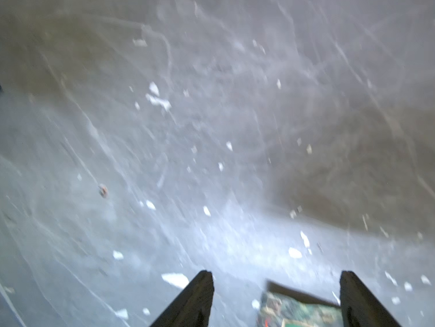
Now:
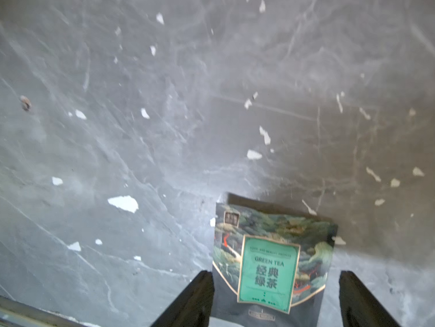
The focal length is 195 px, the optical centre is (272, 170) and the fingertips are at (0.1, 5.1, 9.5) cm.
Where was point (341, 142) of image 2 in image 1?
[366, 251]
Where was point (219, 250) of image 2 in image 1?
out of view
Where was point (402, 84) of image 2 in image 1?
[411, 214]
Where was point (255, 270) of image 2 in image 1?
out of view
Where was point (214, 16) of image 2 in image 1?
[272, 150]
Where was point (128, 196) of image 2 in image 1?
[181, 274]
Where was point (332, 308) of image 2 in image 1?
out of view
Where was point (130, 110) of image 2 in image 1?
[194, 207]
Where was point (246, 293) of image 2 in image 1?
out of view
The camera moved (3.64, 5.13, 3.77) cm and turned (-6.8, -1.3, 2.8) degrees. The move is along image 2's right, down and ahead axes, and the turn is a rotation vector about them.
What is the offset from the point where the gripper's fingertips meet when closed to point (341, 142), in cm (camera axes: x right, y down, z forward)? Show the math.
Match in image 1: (366, 251)
Lens distortion: small, but non-square pixels can throw off triangulation
Estimated depth ≈ 11.5 cm
Right of the camera ≈ 4.1 cm
Down from the camera ≈ -1.5 cm
Offset = (right, down, depth) - fingertips = (4.1, -1.5, 11.5) - (0.1, 5.1, 9.5) = (4.0, -6.6, 2.0) cm
Would closing now pinch that exact spot? no
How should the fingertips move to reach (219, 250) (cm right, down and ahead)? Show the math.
Match in image 1: out of view, so can't triangulate
Estimated depth ≈ 13.5 cm
Right of the camera ≈ -3.7 cm
Down from the camera ≈ 5.2 cm
Offset = (right, down, depth) - fingertips = (-3.7, 5.2, 13.5) - (0.1, 5.1, 9.5) = (-3.8, 0.1, 4.0) cm
Would closing now pinch that exact spot? no
